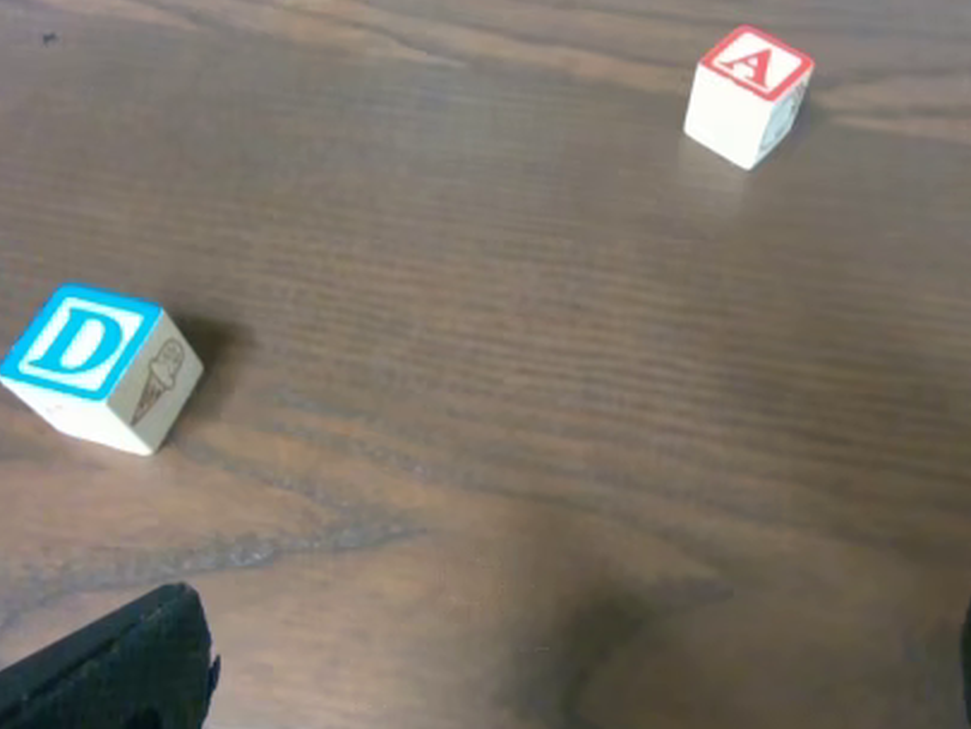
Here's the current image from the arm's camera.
the cube seen at (104, 368) depth along approach from the jaw tips: 3.9 inches
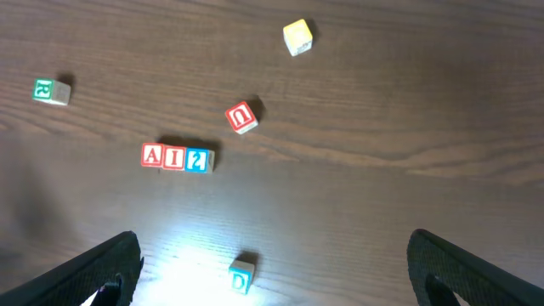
the blue-edged cube seen at (240, 269) depth along approach from the jaw tips: 7.1 inches
